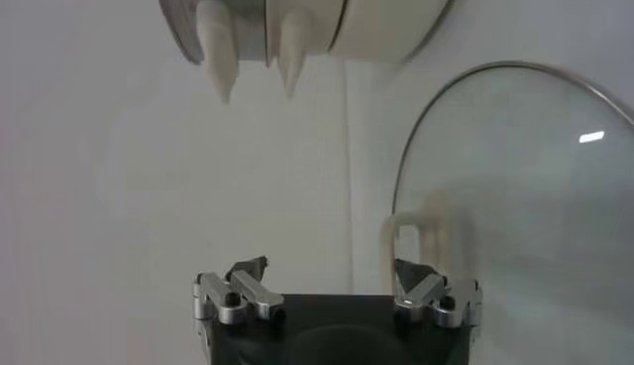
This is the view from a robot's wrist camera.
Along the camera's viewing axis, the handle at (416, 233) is 35.2 cm out.
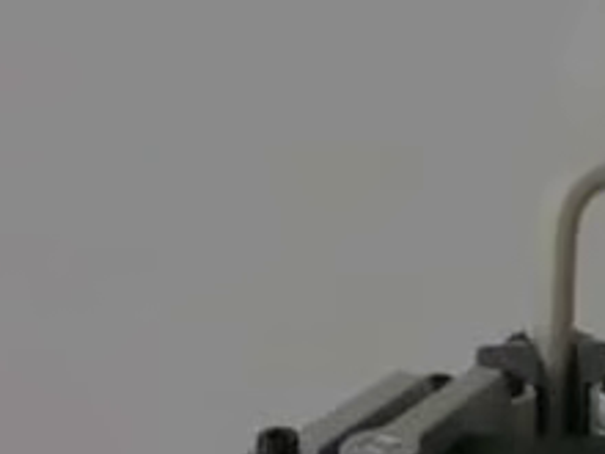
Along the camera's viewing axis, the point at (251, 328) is 53.6 cm out.
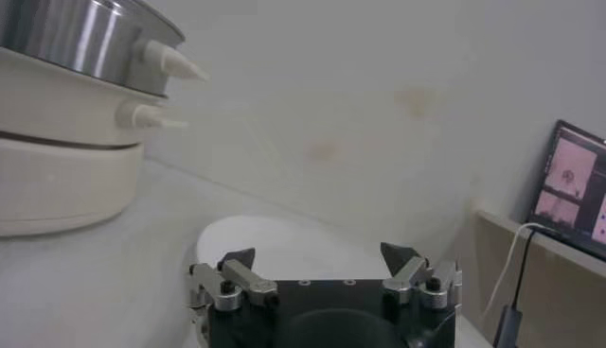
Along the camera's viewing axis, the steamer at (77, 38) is 23.4 cm out.
